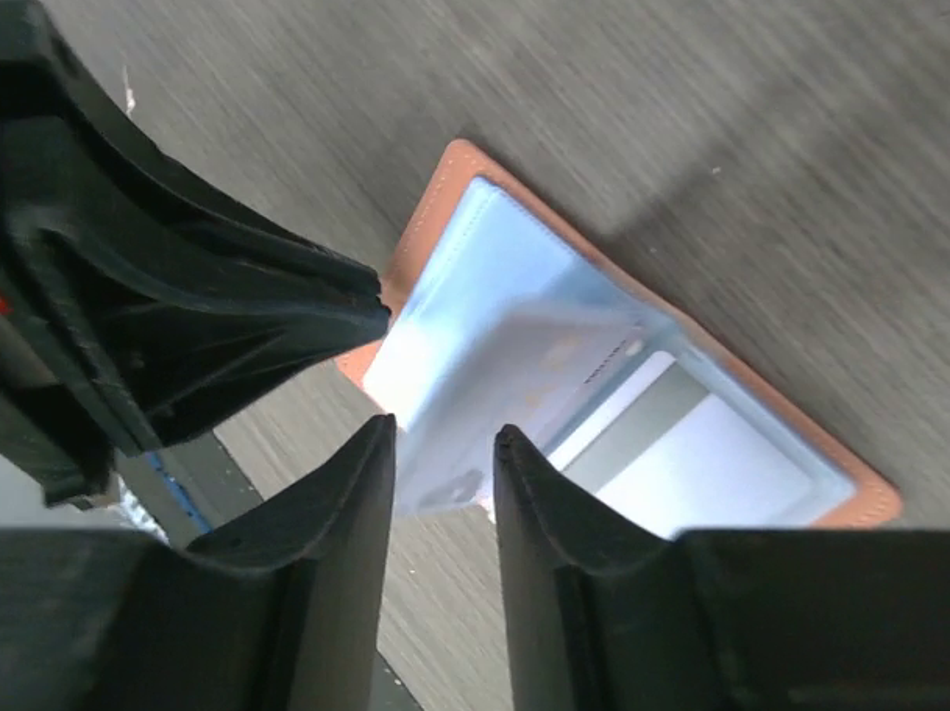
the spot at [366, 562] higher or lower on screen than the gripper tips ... lower
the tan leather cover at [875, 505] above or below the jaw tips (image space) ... below
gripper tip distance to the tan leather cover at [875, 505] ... 11.5 centimetres
